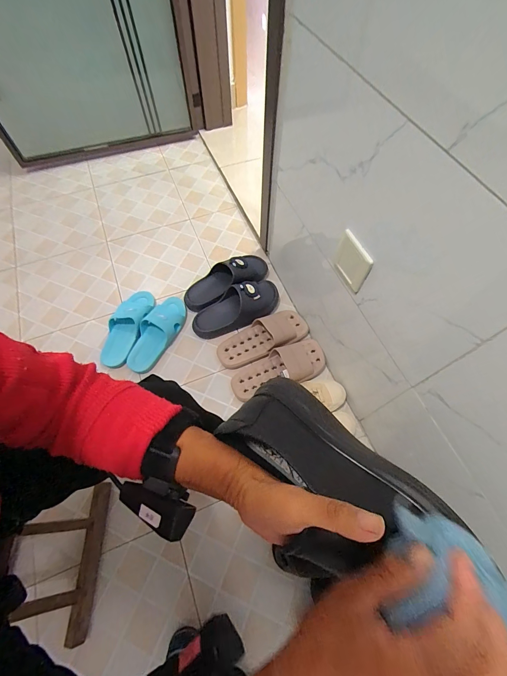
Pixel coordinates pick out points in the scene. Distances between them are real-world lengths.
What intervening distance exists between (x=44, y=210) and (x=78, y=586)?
1349mm

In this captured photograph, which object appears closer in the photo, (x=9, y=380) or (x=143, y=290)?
(x=9, y=380)

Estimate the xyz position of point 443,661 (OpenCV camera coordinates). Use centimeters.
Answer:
(9.6, 16.3, 15.0)

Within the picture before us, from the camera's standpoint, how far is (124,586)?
634mm

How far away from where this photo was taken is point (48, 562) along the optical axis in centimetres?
66.3

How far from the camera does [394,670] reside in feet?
0.51

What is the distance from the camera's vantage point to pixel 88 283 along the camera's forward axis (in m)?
1.03

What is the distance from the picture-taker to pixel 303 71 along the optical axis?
0.60m

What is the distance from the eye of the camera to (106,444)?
0.27m

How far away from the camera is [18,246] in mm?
1126

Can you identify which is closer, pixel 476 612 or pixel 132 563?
pixel 476 612

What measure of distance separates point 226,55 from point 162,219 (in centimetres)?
55.0

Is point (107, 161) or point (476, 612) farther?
point (107, 161)

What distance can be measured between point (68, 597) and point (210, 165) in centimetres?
143.3

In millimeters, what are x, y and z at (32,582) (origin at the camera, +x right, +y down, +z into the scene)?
(-474, 524, 640)

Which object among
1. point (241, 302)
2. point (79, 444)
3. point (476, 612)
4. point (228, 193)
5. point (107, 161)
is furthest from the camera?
point (107, 161)

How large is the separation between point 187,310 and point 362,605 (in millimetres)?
829

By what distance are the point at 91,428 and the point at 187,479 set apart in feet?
0.33

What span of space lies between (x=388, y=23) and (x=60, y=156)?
143.6 centimetres

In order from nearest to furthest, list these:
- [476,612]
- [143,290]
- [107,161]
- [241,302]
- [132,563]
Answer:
[476,612]
[132,563]
[241,302]
[143,290]
[107,161]

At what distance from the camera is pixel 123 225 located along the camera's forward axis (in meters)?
1.14

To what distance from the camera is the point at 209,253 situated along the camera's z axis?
41.09 inches

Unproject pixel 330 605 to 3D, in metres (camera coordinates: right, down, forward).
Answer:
(0.050, 0.172, 0.192)
